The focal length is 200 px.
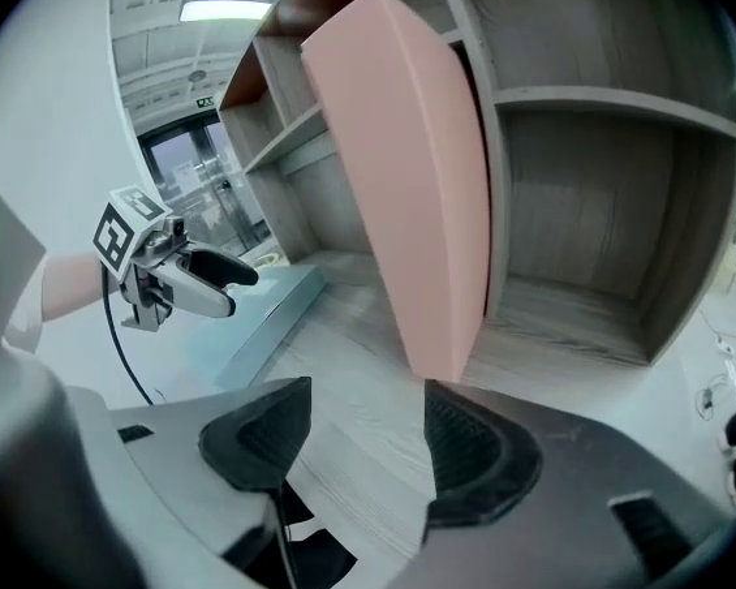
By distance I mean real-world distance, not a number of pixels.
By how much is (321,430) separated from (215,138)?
14.298 feet

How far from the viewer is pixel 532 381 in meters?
0.180

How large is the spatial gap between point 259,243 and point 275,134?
143.24 inches

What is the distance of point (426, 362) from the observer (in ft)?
0.697

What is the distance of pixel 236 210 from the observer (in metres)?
3.051

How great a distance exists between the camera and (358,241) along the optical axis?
577 millimetres

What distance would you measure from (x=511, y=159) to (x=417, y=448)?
391mm

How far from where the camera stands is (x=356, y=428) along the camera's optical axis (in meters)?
0.211

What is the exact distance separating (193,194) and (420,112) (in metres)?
4.096

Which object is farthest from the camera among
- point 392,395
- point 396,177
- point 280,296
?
point 280,296

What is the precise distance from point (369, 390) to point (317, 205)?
1.824 feet

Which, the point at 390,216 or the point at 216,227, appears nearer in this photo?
the point at 390,216

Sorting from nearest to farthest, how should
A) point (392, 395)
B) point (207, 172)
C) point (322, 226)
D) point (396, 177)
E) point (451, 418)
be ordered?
point (451, 418)
point (396, 177)
point (392, 395)
point (322, 226)
point (207, 172)

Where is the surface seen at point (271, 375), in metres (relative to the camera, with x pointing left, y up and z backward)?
(0.166, -0.143, -0.309)

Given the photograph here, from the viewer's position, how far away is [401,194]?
110 millimetres

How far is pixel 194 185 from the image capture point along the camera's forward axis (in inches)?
93.34

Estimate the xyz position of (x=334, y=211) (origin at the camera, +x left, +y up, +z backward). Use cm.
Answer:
(10.1, 24.8, -55.4)

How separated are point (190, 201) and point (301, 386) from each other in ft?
13.377

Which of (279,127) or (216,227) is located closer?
(279,127)

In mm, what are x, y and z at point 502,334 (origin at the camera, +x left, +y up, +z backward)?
(-185, -57, -241)

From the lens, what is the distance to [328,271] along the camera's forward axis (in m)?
0.576

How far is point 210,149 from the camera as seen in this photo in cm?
231.6

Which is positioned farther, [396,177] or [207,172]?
[207,172]
